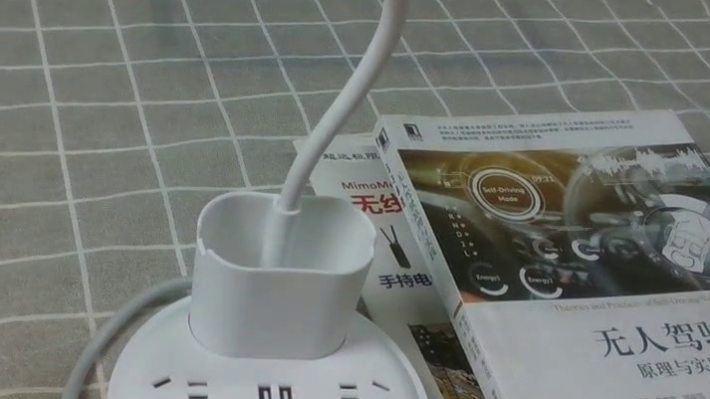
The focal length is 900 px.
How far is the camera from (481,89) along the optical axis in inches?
23.47

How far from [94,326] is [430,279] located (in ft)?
0.546

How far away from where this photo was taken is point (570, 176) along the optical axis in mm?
488

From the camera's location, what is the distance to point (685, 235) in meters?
0.471

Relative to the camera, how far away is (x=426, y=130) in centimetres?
49.2

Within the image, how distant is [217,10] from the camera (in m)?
0.600

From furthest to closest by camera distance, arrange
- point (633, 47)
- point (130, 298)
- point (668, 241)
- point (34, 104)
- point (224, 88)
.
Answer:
1. point (633, 47)
2. point (224, 88)
3. point (34, 104)
4. point (668, 241)
5. point (130, 298)

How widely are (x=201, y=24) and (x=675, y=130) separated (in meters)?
0.298

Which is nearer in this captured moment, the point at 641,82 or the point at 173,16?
the point at 173,16

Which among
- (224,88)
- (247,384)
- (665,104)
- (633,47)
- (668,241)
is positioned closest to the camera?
(247,384)

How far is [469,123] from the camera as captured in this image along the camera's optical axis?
0.505 meters

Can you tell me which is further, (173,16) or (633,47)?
(633,47)

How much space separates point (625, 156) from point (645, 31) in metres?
0.225

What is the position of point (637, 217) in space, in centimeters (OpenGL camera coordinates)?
(14.6, -1.0, -47.3)

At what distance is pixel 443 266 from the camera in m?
0.422

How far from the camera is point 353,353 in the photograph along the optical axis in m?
0.381

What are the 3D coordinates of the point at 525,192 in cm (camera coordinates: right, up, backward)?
(8.8, 0.3, -47.0)

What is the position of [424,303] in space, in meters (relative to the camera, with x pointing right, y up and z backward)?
(0.034, -0.052, -0.441)

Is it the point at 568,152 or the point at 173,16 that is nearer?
the point at 568,152

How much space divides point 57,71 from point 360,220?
255 millimetres

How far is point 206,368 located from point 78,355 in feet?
0.224

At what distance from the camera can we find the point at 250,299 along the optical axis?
1.122 feet

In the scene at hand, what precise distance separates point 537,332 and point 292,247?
0.120m
